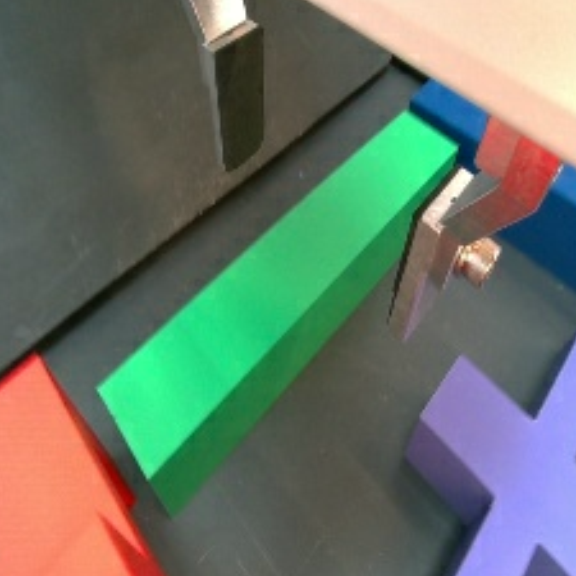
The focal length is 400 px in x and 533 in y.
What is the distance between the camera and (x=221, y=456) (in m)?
0.173

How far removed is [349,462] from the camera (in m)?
0.176

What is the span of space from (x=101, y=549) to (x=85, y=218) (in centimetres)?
16.4

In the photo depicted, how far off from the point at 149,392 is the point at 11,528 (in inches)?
2.22

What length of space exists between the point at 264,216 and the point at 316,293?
8.6 cm

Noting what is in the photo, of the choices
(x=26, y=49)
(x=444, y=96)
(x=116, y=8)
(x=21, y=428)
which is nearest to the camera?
(x=21, y=428)

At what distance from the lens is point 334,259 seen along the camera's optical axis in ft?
0.601

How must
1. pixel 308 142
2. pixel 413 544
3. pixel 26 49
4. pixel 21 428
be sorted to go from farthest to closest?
pixel 308 142, pixel 26 49, pixel 413 544, pixel 21 428

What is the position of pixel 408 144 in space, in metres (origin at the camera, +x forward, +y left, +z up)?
(0.223, -0.067, 0.060)

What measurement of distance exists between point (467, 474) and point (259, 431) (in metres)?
0.087

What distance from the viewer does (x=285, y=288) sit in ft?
0.574

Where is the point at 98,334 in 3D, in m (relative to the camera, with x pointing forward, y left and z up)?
(0.207, 0.098, -0.018)

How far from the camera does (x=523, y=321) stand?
0.694 feet

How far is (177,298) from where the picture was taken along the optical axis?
218 mm

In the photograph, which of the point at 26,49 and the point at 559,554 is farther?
the point at 26,49

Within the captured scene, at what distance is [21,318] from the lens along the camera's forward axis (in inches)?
7.44

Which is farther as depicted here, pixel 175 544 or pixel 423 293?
pixel 175 544

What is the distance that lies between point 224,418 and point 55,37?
0.162 m

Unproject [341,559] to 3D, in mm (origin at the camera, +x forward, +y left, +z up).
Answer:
(157, -21, -81)

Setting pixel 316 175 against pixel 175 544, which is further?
pixel 316 175

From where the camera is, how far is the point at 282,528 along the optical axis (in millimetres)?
162

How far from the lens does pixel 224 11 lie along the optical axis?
0.406 ft

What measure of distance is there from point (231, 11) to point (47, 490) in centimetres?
11.6
